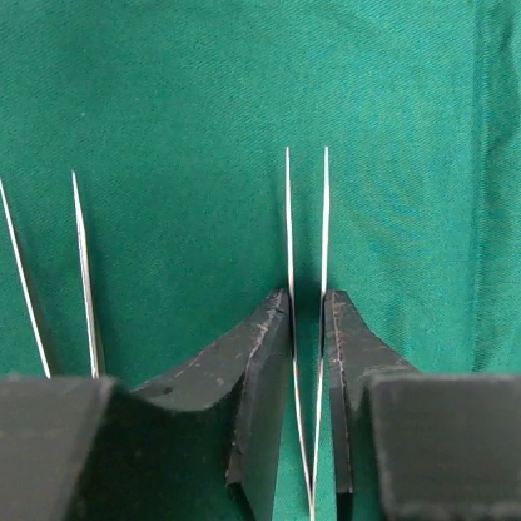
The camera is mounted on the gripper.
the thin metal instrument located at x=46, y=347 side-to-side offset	Left: 74 mm
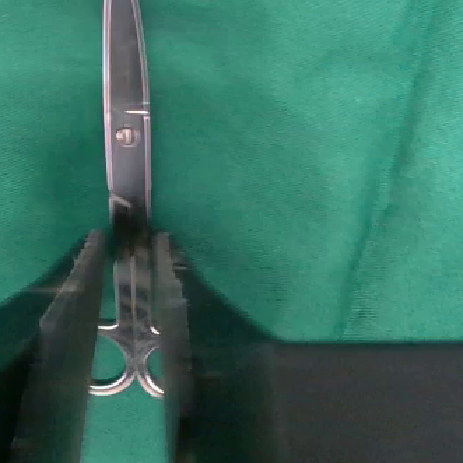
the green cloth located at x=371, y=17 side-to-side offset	Right: 52 mm
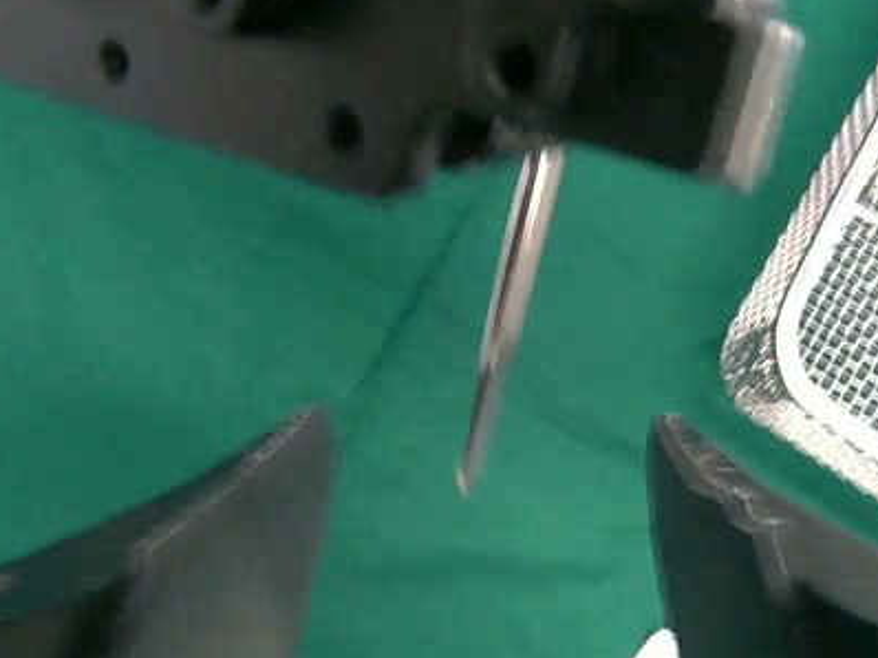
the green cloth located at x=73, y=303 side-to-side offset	Left: 152 mm
